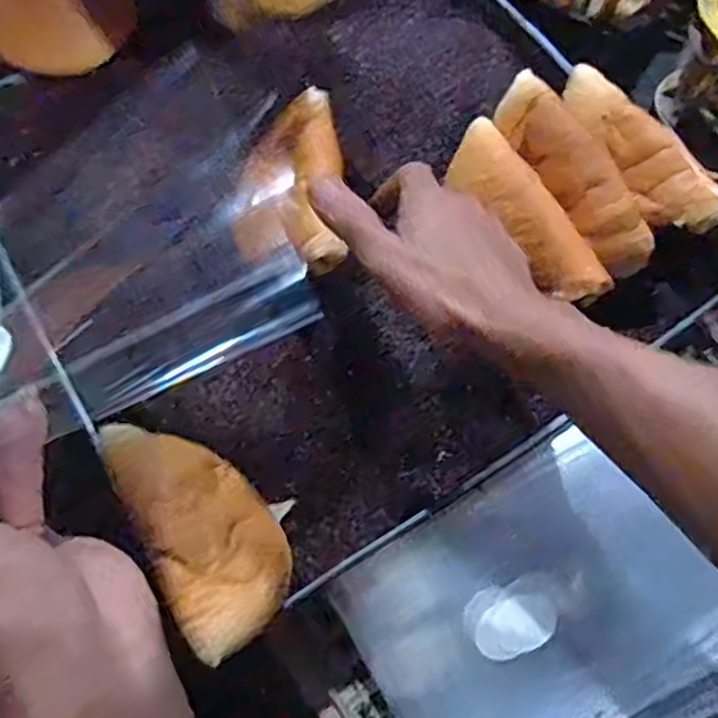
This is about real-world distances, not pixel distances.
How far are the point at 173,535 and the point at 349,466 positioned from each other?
0.126 meters

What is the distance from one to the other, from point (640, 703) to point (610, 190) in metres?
0.315

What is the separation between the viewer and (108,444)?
17.87 inches

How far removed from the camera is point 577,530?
0.459 metres

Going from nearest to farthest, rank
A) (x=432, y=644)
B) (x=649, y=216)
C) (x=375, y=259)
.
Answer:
(x=375, y=259)
(x=432, y=644)
(x=649, y=216)

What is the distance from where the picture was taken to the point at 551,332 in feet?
1.068

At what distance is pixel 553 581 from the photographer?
1.490 ft

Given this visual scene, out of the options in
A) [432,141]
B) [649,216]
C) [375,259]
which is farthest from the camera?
[432,141]

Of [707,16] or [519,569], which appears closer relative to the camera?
[519,569]

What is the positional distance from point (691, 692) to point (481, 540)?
0.141 meters

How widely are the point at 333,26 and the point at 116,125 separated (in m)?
0.183

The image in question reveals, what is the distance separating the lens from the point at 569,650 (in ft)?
1.457

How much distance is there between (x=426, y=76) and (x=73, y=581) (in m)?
0.465

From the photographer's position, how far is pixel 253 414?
0.495m

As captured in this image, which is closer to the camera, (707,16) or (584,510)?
(584,510)

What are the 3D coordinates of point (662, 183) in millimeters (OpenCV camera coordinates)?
(210, -121, 493)

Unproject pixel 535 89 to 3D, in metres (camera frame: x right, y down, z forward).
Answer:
(0.122, -0.187, 0.492)

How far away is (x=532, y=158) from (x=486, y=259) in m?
0.166

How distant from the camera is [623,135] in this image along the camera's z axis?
50.1cm

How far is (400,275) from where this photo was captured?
358 mm

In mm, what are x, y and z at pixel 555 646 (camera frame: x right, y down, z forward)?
(117, 169, 445)

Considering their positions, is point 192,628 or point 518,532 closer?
point 192,628

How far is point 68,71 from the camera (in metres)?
0.555
